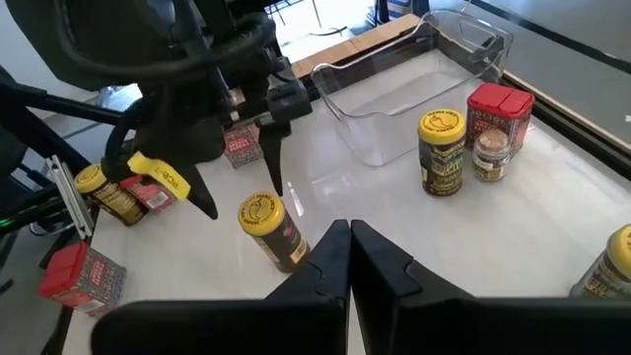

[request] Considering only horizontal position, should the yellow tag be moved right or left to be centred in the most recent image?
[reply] right
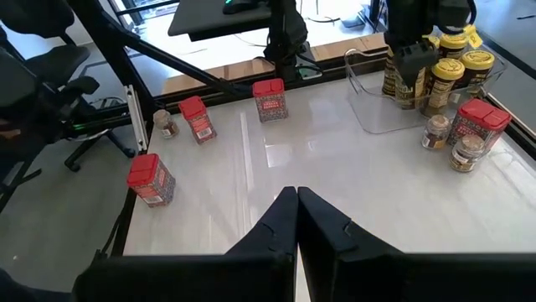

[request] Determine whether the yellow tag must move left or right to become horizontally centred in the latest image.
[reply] left
